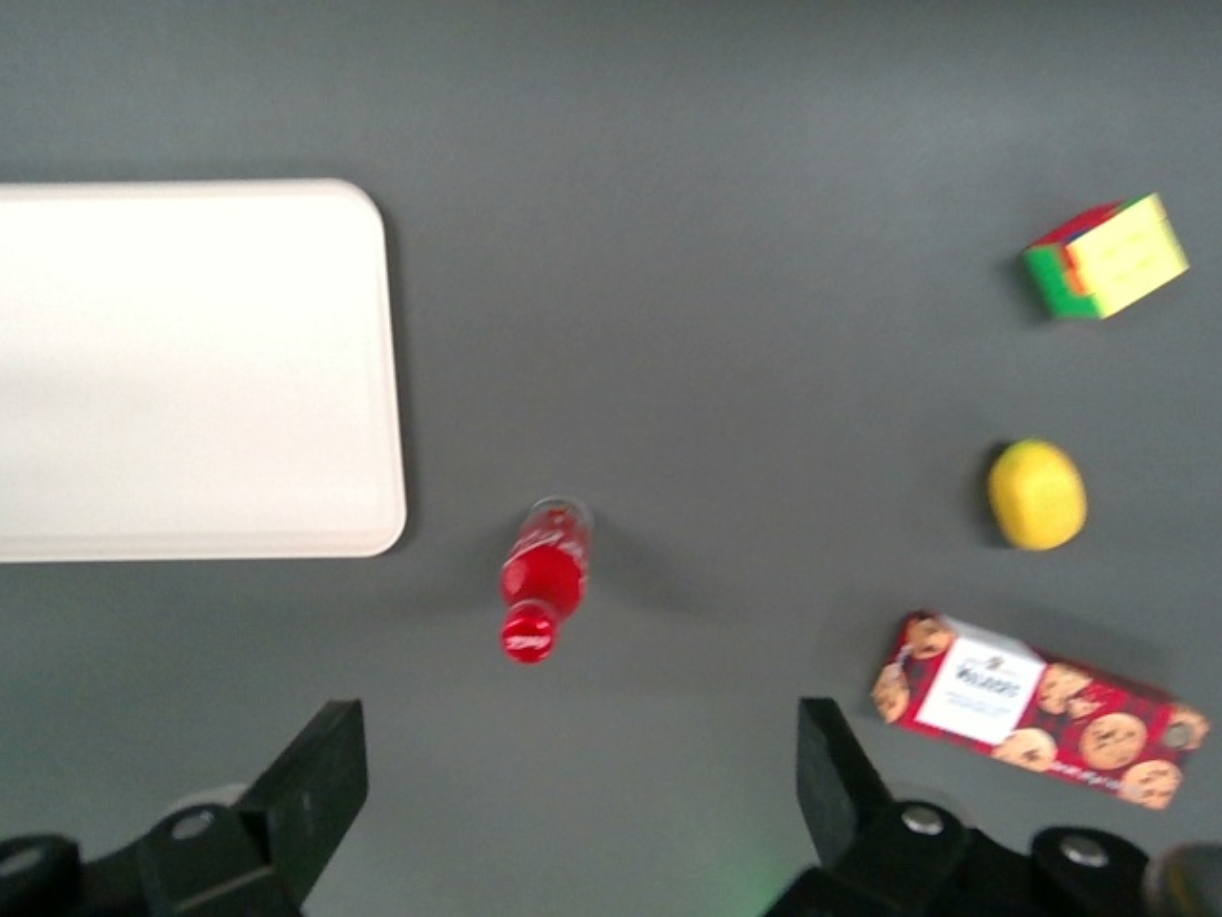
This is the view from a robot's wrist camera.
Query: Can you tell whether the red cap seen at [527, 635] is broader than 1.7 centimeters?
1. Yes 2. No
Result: 1.
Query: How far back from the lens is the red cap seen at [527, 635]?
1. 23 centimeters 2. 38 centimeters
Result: 2.
